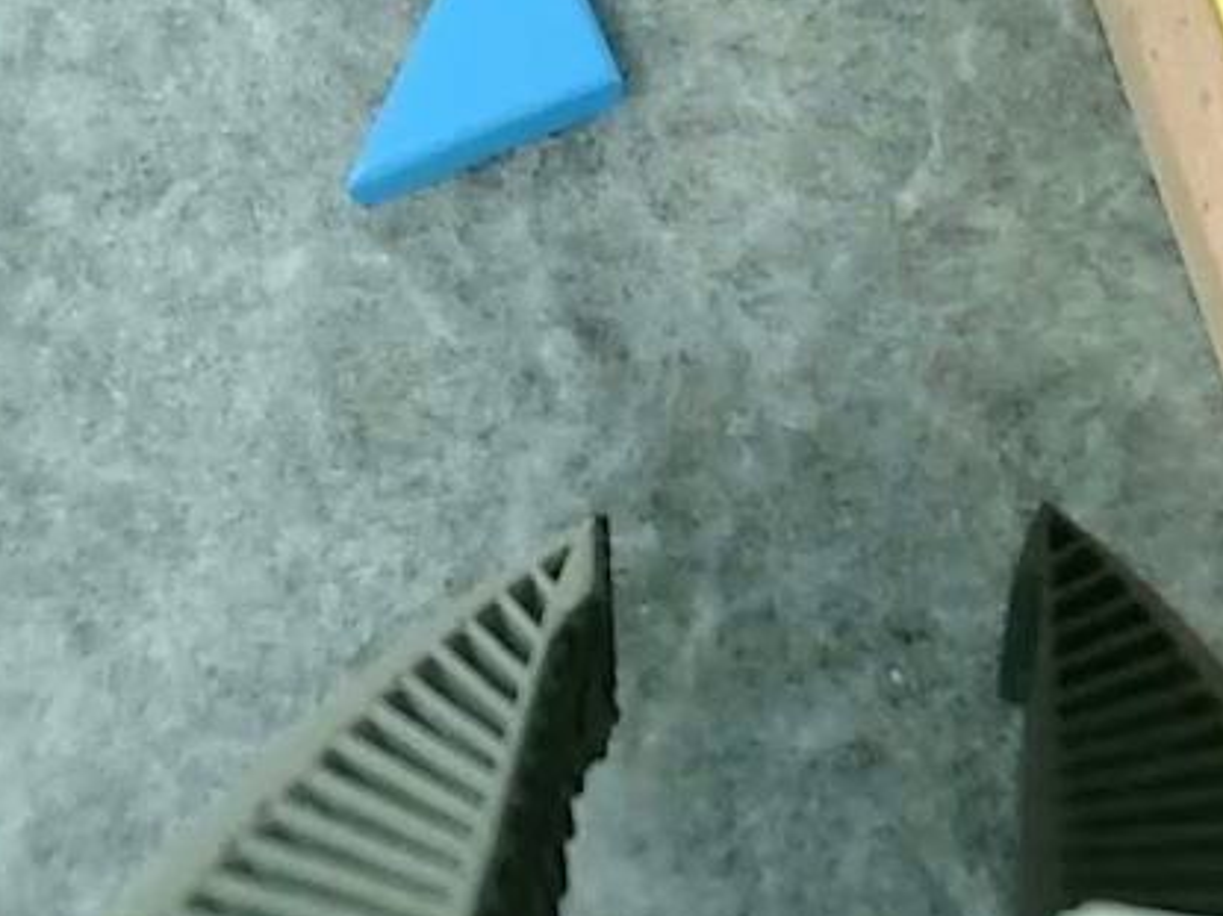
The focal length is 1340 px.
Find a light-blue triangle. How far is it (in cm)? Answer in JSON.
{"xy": [496, 54], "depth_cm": 15.2}
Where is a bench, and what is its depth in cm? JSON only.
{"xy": [110, 425], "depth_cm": 15.2}
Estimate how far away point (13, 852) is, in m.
0.145
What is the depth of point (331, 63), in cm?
15.8
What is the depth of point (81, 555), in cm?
15.0
